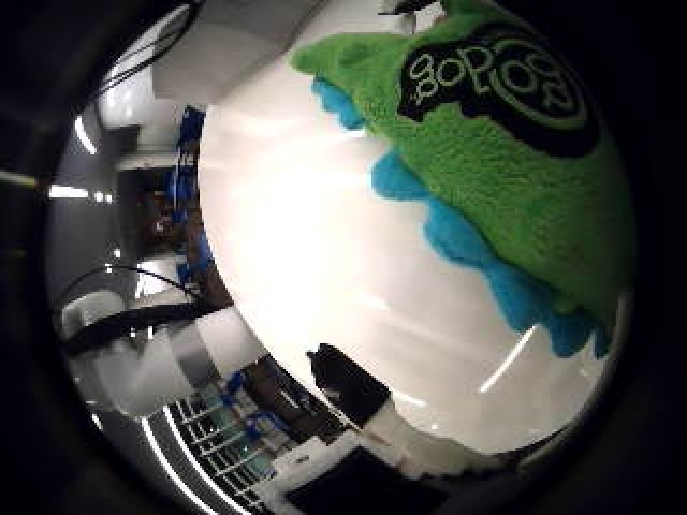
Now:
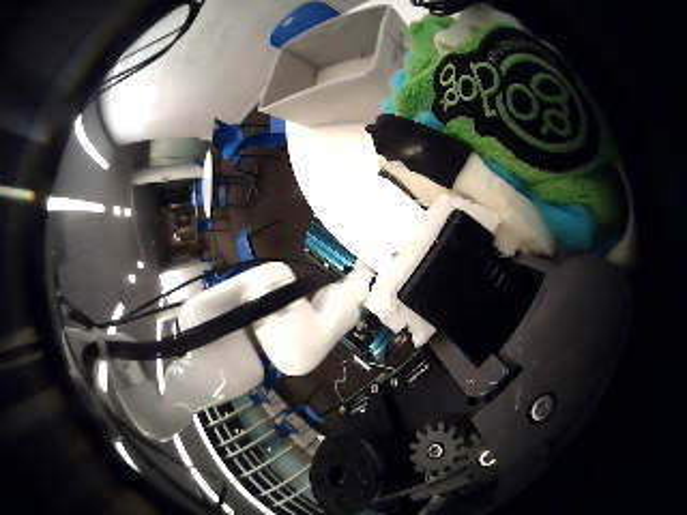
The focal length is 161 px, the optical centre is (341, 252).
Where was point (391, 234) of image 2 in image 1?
[244, 265]
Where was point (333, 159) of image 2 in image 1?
[215, 141]
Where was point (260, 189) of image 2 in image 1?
hidden
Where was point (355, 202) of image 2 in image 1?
[218, 203]
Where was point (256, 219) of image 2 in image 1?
hidden
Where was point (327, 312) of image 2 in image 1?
[149, 369]
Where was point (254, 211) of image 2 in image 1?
hidden
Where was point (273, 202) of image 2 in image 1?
hidden
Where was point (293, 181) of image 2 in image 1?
hidden
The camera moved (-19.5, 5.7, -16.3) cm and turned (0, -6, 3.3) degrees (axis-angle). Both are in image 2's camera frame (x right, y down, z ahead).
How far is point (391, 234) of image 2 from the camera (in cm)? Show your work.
Same point in image 1: (244, 265)
Lens distortion: too large to triangulate
Estimated depth ≈ 33.3 cm
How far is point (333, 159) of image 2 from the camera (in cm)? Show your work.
Same point in image 1: (215, 141)
Lens distortion: too large to triangulate
Estimated depth ≈ 38.7 cm
